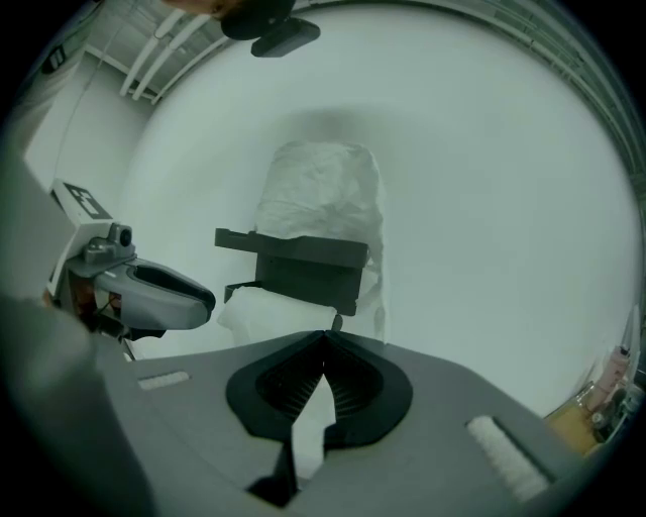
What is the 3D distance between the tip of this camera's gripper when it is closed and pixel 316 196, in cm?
10.0

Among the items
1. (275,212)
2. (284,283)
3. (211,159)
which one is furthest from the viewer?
(211,159)

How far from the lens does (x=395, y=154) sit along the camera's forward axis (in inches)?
7.51

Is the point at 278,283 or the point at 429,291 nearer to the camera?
the point at 429,291

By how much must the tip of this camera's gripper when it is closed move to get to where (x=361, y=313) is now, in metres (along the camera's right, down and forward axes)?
(0.058, 0.027, 0.094)

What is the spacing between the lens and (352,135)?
206 mm

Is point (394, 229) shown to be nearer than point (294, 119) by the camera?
Yes

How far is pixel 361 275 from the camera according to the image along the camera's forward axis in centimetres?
20.0

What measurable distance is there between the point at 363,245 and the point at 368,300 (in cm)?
11.3

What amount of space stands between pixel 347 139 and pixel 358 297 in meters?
0.241

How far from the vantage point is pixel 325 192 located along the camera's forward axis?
117mm

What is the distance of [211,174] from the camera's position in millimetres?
275

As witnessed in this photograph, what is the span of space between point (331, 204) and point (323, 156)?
4.2 cm

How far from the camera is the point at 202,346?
0.279m

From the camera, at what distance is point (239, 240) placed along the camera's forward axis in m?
0.139

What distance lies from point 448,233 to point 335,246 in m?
0.170

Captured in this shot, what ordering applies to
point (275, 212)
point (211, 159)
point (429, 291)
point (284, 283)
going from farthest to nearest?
point (211, 159) > point (284, 283) > point (429, 291) > point (275, 212)

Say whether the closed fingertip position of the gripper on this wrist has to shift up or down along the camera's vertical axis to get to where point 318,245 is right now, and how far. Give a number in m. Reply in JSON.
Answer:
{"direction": "up", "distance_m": 0.060}

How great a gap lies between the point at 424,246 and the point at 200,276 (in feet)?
1.364

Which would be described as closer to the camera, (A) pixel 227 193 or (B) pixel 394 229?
(B) pixel 394 229

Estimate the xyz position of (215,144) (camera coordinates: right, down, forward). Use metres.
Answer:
(-0.270, -0.273, 0.280)

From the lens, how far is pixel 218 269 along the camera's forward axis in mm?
262

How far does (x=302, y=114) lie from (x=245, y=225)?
23.6cm

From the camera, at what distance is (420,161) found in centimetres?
18.2

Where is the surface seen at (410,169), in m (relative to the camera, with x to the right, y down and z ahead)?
(0.122, -0.124, 0.186)

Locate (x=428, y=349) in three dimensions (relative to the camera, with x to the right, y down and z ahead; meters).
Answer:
(0.149, 0.136, 0.174)

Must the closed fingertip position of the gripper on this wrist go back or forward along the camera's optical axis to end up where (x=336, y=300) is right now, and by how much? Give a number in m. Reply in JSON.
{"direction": "forward", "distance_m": 0.100}
